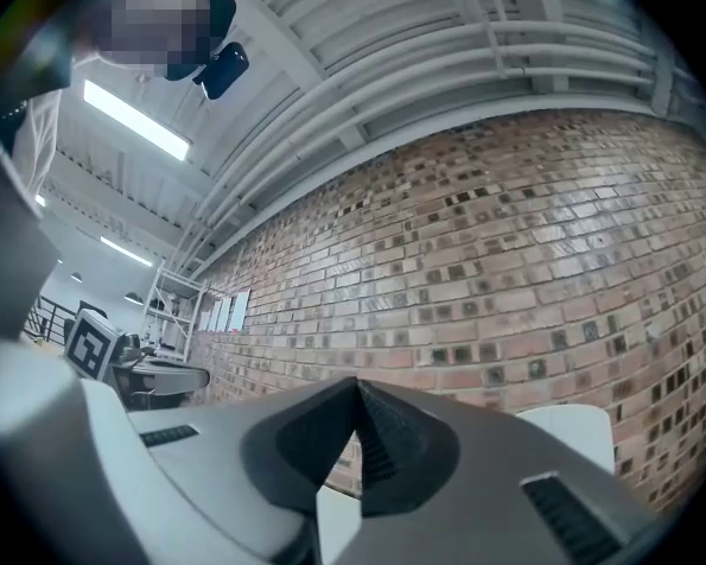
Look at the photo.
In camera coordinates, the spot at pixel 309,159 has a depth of 1.346 m.
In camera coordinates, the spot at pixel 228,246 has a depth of 1.977 m.
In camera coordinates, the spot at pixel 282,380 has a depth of 0.683 m.
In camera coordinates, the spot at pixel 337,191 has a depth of 1.021 m.
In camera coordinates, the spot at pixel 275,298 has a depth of 0.927 m.
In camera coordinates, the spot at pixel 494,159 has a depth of 0.535 m.
